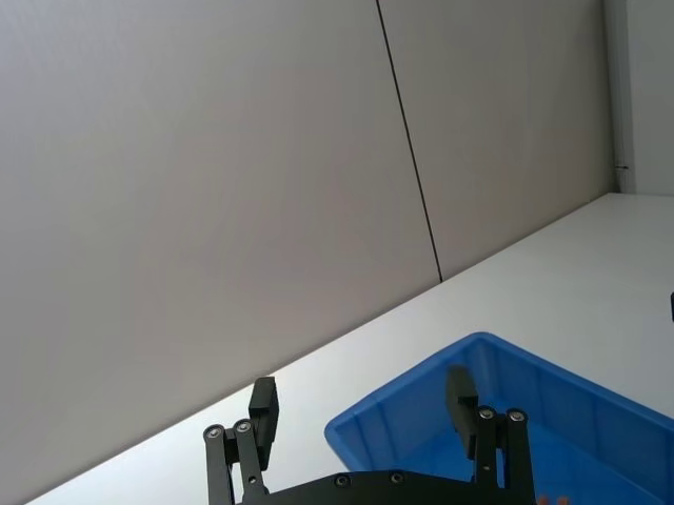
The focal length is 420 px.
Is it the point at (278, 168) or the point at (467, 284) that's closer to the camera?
The point at (278, 168).

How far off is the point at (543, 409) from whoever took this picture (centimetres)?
33.6 centimetres.

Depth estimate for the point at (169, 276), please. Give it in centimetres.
46.1 centimetres.

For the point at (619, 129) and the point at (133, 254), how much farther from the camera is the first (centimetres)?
27.9 centimetres.

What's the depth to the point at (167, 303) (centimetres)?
46.6 centimetres.

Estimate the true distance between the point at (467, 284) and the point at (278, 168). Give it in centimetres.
32.4 centimetres.

